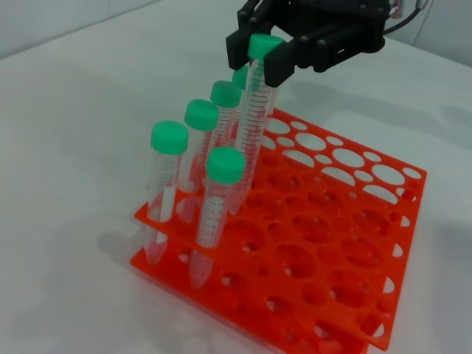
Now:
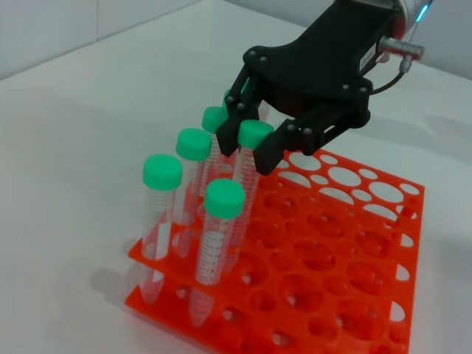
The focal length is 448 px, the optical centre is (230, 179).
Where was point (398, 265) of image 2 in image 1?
[395, 245]
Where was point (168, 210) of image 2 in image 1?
[173, 175]
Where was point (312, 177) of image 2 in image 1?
[316, 156]
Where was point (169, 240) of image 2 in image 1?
[173, 204]
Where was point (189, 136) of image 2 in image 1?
[197, 107]
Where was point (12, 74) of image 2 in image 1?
[31, 44]
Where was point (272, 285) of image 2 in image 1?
[268, 252]
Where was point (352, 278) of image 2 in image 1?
[347, 252]
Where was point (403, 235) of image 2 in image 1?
[402, 217]
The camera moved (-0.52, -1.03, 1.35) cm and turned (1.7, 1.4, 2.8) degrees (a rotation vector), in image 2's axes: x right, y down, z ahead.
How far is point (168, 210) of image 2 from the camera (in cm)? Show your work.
Match in image 1: (173, 175)
Lens distortion: small
Corrected for the turn = (173, 175) rotated by (-1.7, -1.4, -2.8) degrees = (162, 191)
Disparity in y = 191 − 210 = -19 px
Pixels from centre = 191 − 179 = 12 px
Depth = (focal length × move down − pixels from centre × move ahead) ÷ disparity = (448 × (-1.03) − 12 × 1.35) ÷ (-19) = (-461.44 − 16.2) ÷ (-19) = -477.64 ÷ (-19) = 25.1 cm
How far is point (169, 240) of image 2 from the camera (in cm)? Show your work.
Match in image 1: (173, 204)
Lens distortion: small
Corrected for the turn = (173, 204) rotated by (-1.7, -1.4, -2.8) degrees = (163, 221)
Disparity in y = 221 − 240 = -19 px
Pixels from centre = 221 − 179 = 42 px
Depth = (focal length × move down − pixels from centre × move ahead) ÷ disparity = (448 × (-1.03) − 42 × 1.35) ÷ (-19) = (-461.44 − 56.7) ÷ (-19) = -518.14 ÷ (-19) = 27.3 cm
